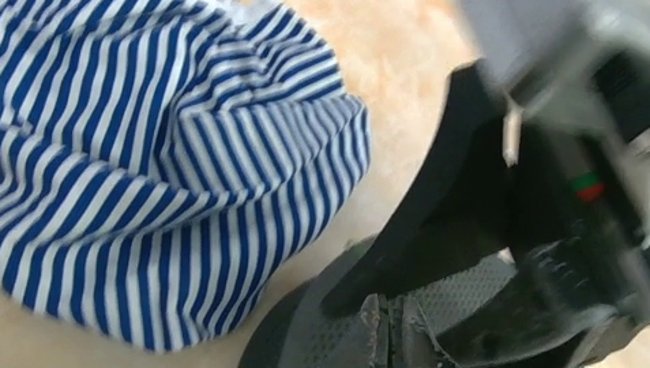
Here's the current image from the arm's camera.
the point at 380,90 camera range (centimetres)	46
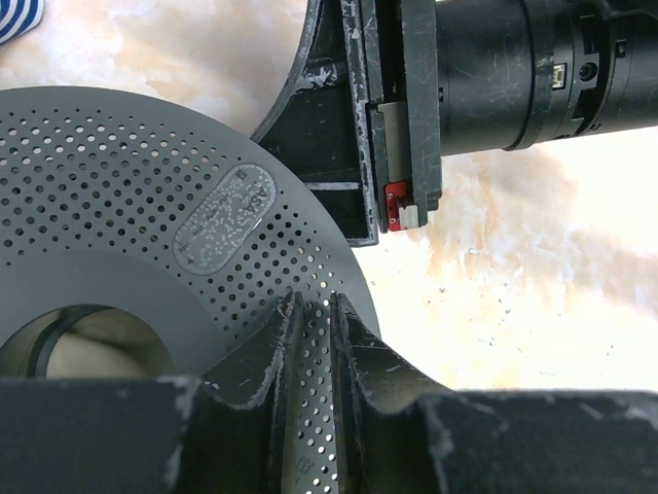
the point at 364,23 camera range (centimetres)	13
